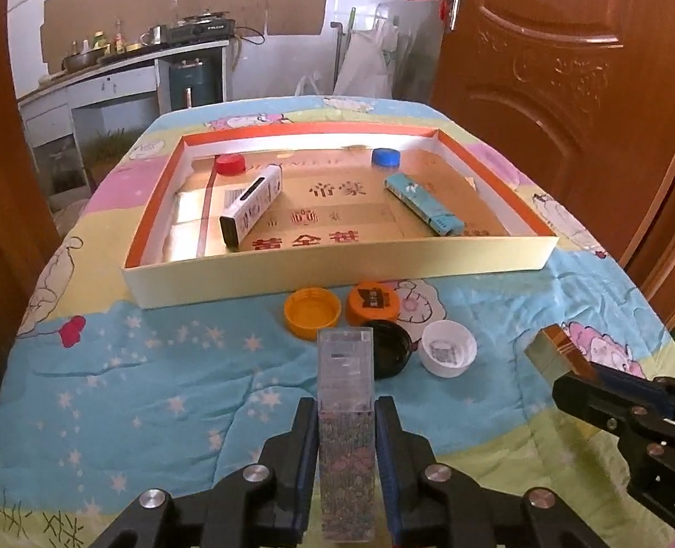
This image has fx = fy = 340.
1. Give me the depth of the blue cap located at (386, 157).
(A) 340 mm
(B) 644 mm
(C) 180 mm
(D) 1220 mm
A
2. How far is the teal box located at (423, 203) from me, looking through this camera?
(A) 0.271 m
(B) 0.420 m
A
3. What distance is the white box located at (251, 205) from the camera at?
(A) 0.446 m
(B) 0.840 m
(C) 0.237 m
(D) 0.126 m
C
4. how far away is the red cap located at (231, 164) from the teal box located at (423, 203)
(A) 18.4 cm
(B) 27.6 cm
A
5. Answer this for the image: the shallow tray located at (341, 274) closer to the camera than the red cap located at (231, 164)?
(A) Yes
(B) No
A
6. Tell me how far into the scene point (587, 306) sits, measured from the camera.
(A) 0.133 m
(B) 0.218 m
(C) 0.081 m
B
